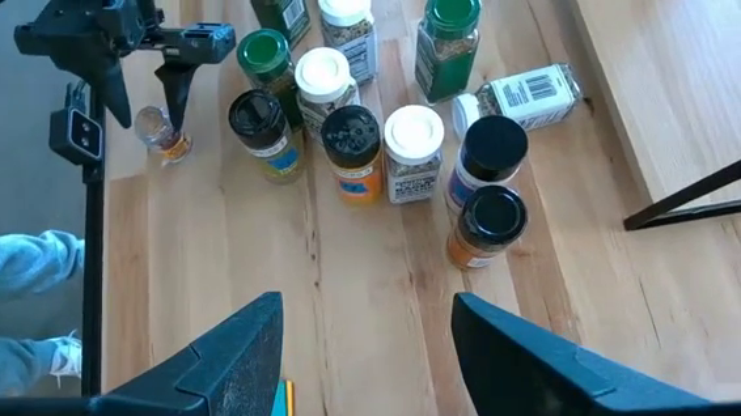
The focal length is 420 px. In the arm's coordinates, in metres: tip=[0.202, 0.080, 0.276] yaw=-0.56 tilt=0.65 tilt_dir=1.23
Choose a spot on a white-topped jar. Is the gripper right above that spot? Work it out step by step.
White-topped jar: at (350, 33)
Spot straight below the gripper: (391, 339)
Error right in the image ≈ -0.025 m
Error up in the image ≈ 0.265 m
Image right, in the arm's axes = (cos(yaw), sin(yaw)) = (cos(-0.56), sin(-0.56)) = (0.847, -0.531)
Image up, in the arm's axes = (-sin(yaw), cos(yaw)) = (0.531, 0.847)
Move = error right × image right + error up × image up = -0.025 × (0.847, -0.531) + 0.265 × (0.531, 0.847) = (0.120, 0.238) m
New position = tip + move = (0.202, 0.080) + (0.120, 0.238) = (0.322, 0.318) m
Length of the move = √(0.120² + 0.238²) = 0.267 m
Lined up (within 0.02 m)? 0.267 ≥ 0.02, so no
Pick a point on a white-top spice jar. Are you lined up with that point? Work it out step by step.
White-top spice jar: at (414, 132)
Spot straight below the gripper: (391, 339)
Error right in the image ≈ 0.025 m
Error up in the image ≈ 0.149 m
Image right, in the arm's axes = (cos(yaw), sin(yaw)) = (cos(-0.56), sin(-0.56)) = (0.847, -0.531)
Image up, in the arm's axes = (-sin(yaw), cos(yaw)) = (0.531, 0.847)
Move = error right × image right + error up × image up = 0.025 × (0.847, -0.531) + 0.149 × (0.531, 0.847) = (0.100, 0.113) m
New position = tip + move = (0.202, 0.080) + (0.100, 0.113) = (0.302, 0.193) m
Length of the move = √(0.100² + 0.113²) = 0.151 m
Lined up (within 0.02 m)? 0.151 ≥ 0.02, so no
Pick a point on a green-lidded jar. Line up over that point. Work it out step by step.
Green-lidded jar: at (448, 33)
Spot straight below the gripper: (391, 339)
Error right in the image ≈ 0.057 m
Error up in the image ≈ 0.239 m
Image right, in the arm's axes = (cos(yaw), sin(yaw)) = (cos(-0.56), sin(-0.56)) = (0.847, -0.531)
Image up, in the arm's axes = (-sin(yaw), cos(yaw)) = (0.531, 0.847)
Move = error right × image right + error up × image up = 0.057 × (0.847, -0.531) + 0.239 × (0.531, 0.847) = (0.175, 0.172) m
New position = tip + move = (0.202, 0.080) + (0.175, 0.172) = (0.377, 0.252) m
Length of the move = √(0.175² + 0.172²) = 0.245 m
Already lined up (within 0.02 m)? 0.245 ≥ 0.02, so no
